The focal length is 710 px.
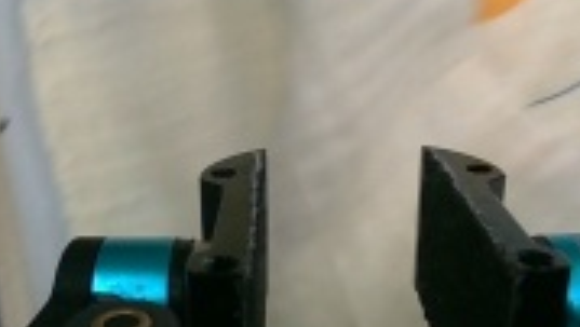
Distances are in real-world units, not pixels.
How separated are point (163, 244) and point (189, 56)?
0.098 m

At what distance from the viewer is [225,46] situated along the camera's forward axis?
0.570 feet

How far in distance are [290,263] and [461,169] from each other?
0.057 m

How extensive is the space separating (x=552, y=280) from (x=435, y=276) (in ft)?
0.091

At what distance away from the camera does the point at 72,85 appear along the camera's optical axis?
169mm

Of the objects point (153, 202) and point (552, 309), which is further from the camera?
point (153, 202)

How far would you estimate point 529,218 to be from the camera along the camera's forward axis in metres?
0.150

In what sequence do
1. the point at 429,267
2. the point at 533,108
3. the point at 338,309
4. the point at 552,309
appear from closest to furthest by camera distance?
the point at 552,309
the point at 429,267
the point at 338,309
the point at 533,108

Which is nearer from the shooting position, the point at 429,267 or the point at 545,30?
the point at 429,267

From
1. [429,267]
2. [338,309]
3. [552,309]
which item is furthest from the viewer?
[338,309]

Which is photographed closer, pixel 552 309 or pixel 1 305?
pixel 552 309

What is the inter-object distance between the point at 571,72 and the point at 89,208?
0.116m

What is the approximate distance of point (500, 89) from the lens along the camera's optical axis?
0.166 m

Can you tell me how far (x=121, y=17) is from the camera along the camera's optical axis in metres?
0.179

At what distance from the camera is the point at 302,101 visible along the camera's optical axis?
0.543ft

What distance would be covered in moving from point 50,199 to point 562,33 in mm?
127

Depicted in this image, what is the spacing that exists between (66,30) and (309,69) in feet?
0.206

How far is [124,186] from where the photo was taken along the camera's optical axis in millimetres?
156

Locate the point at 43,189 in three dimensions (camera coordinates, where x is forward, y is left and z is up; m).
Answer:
(0.156, 0.055, -0.006)

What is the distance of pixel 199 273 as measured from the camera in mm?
73

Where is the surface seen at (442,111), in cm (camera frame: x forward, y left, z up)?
(16.4, -3.5, 1.2)

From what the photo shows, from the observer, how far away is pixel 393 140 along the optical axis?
0.160 metres

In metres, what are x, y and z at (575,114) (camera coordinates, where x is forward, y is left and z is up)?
(0.162, -0.065, 0.011)
